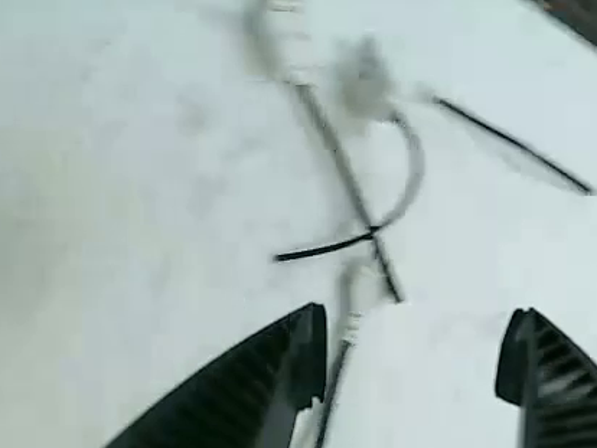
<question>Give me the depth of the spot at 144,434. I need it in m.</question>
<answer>0.096</answer>
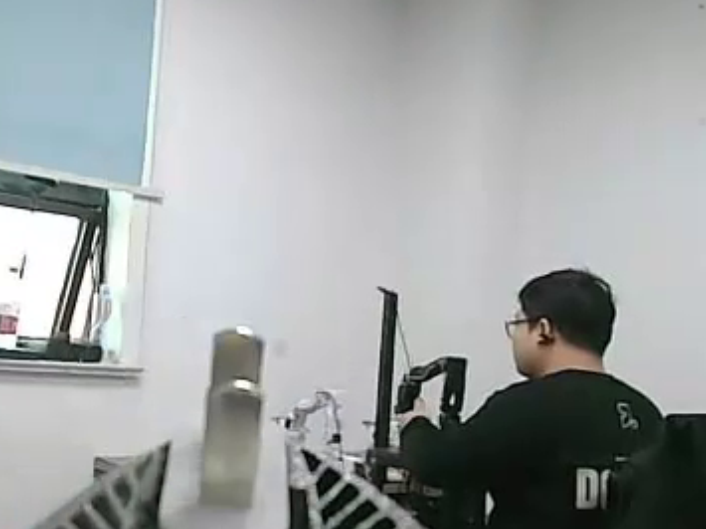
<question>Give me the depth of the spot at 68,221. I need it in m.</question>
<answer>2.265</answer>
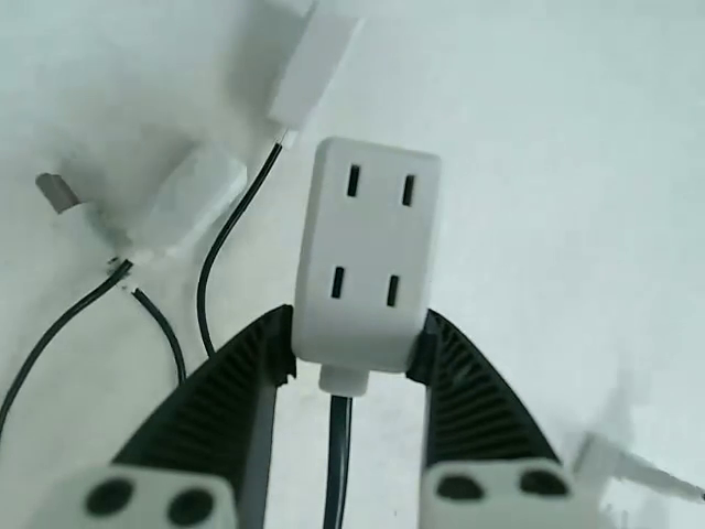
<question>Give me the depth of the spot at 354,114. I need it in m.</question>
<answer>0.240</answer>
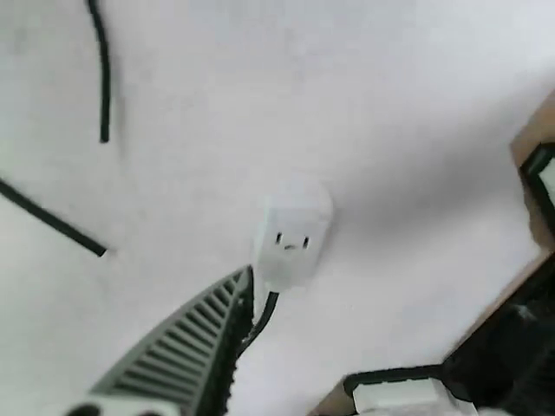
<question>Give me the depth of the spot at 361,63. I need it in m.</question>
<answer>0.135</answer>
